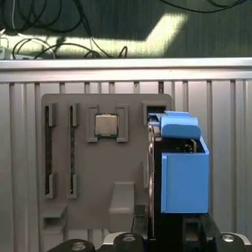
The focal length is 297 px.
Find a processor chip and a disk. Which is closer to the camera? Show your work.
Processor chip: at (106, 124), depth ≈ 45.9 cm
Disk: at (174, 177), depth ≈ 11.6 cm
Compare the depths: 11.6 < 45.9
Answer: disk
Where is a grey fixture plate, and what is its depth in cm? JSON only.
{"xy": [77, 212], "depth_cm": 47.0}
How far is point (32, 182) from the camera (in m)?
0.476
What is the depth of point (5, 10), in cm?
129.3
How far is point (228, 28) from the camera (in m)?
1.344
